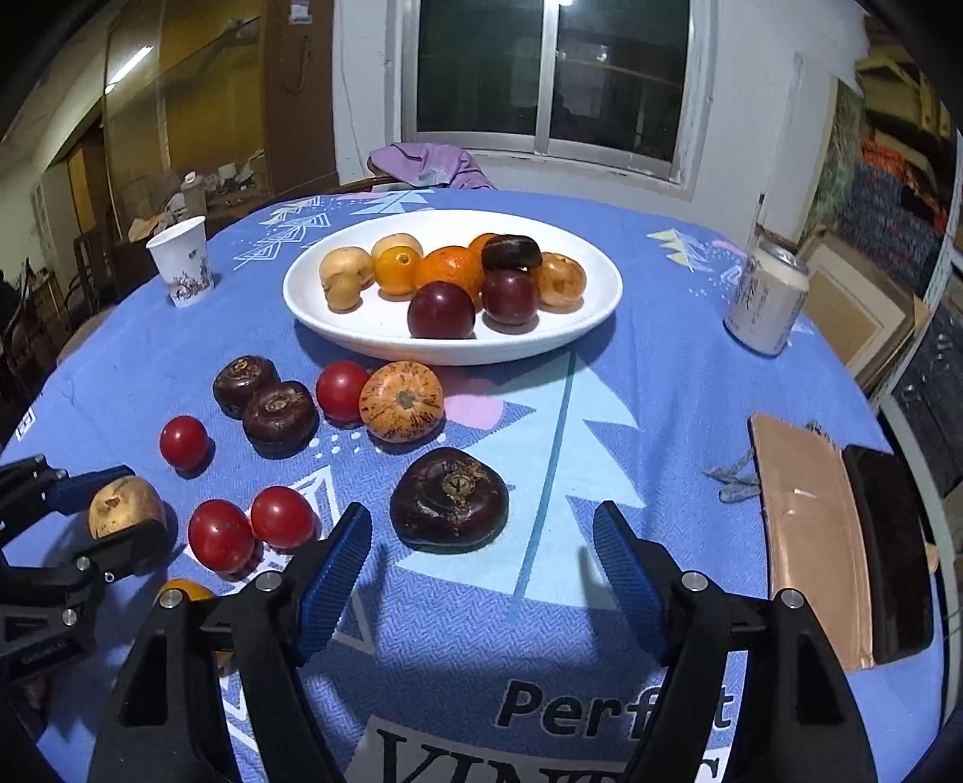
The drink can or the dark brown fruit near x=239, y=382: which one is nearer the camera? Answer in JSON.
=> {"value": "dark brown fruit"}
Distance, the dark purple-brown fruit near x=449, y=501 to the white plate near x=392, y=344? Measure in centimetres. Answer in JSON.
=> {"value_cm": 8.3}
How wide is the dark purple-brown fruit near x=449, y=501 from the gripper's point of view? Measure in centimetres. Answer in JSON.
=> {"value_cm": 4.4}
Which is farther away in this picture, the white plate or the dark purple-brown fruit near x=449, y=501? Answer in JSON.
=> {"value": "white plate"}
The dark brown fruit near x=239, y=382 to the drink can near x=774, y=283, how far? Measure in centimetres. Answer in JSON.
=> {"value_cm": 38.4}
